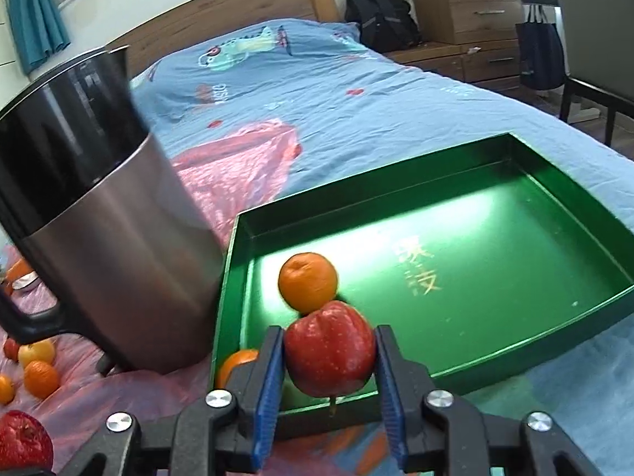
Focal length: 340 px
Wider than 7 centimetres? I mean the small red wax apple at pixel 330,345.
No
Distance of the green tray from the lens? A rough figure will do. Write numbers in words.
Twenty-three centimetres
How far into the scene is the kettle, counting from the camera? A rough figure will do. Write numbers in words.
Fifteen centimetres
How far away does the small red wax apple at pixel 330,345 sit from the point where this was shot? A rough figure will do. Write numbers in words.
Ten centimetres
